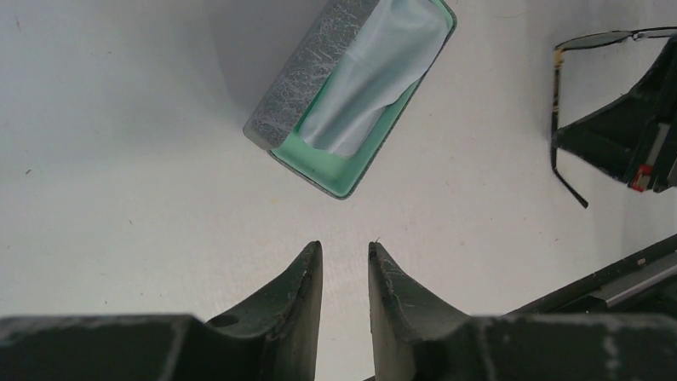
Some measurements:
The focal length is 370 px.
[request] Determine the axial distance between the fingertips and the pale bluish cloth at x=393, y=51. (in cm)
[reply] That'd be 17.9 cm.
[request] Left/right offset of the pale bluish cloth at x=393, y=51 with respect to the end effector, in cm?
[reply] It's 3.5 cm to the right.
